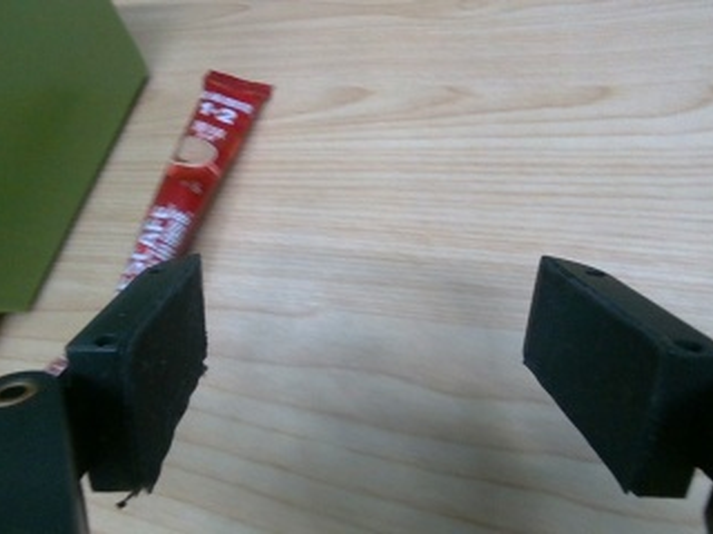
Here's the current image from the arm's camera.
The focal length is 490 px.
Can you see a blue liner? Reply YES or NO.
NO
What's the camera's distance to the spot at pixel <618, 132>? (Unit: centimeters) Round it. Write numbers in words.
sixteen centimetres
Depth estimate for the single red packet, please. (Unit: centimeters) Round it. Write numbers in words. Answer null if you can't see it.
fifteen centimetres
